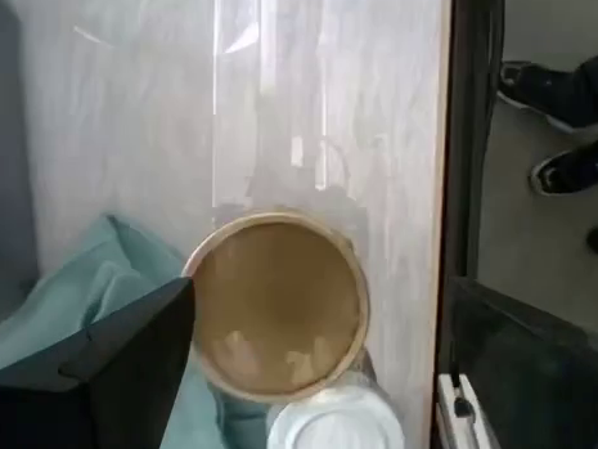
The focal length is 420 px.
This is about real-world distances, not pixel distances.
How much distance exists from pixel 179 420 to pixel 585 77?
38.56 inches

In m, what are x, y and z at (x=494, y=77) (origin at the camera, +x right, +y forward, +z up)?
(0.114, 0.245, 0.085)

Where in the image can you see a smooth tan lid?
(278, 306)

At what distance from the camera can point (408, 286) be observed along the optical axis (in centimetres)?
25.1

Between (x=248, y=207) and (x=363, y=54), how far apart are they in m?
0.108

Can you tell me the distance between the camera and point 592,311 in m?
1.105

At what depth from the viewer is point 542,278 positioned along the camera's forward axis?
109.3 cm

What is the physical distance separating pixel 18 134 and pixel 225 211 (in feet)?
0.395

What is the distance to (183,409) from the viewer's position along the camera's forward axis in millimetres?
221

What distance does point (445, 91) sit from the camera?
0.244m

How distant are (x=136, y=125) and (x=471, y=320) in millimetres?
200

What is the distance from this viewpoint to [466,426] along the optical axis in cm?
24.3

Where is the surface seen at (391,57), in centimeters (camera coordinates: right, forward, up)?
(5.2, 23.8, 9.5)

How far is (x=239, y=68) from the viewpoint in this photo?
0.752 feet

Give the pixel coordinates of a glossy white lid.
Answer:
(337, 422)

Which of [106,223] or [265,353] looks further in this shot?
[106,223]

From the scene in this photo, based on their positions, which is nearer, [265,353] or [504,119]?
[265,353]

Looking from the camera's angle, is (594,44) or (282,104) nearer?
(282,104)

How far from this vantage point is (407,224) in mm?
248
